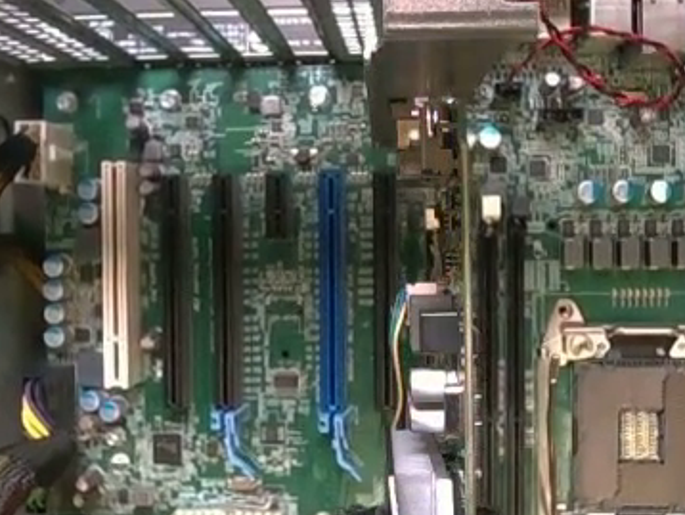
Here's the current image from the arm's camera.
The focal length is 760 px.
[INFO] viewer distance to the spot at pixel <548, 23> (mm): 266
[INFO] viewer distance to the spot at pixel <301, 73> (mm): 293
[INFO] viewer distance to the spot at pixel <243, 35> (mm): 260
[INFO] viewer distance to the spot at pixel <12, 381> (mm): 292
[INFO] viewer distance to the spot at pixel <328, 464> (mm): 295
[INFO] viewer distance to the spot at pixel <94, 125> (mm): 301
